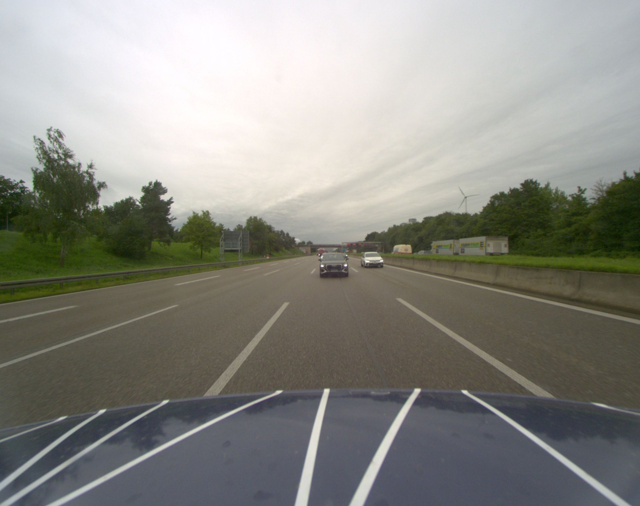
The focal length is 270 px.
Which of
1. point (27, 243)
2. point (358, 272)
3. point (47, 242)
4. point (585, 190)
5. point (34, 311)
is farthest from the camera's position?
point (585, 190)

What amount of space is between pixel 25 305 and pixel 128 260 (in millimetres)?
26518

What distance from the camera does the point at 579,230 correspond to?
139 ft

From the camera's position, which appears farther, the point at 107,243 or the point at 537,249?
the point at 537,249

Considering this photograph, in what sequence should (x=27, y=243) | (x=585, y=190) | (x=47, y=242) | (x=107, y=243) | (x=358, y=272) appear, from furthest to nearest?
1. (x=585, y=190)
2. (x=107, y=243)
3. (x=27, y=243)
4. (x=47, y=242)
5. (x=358, y=272)

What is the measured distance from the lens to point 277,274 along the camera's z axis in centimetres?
2168

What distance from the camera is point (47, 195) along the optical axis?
22.8 m

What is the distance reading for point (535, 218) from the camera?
2007 inches

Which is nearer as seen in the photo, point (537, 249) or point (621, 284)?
point (621, 284)

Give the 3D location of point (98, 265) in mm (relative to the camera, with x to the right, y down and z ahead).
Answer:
(-22835, 1305, 28413)

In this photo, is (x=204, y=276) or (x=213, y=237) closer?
(x=204, y=276)

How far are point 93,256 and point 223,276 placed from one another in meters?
18.9

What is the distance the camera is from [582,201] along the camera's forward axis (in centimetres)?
4425

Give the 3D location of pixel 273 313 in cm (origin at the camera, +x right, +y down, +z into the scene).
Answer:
(-132, 171, 766)

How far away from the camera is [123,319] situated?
24.7ft

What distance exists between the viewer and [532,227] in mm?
51250

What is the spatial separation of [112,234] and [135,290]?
24723 millimetres

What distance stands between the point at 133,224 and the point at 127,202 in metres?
35.7

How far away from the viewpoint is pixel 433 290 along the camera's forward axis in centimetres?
1036

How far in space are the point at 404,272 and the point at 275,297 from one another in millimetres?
11520

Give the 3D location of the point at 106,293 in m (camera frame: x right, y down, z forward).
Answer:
(-10.49, 1.98, 13.50)

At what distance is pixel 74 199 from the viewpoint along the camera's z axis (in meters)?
24.3

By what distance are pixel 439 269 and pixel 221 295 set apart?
12317 mm
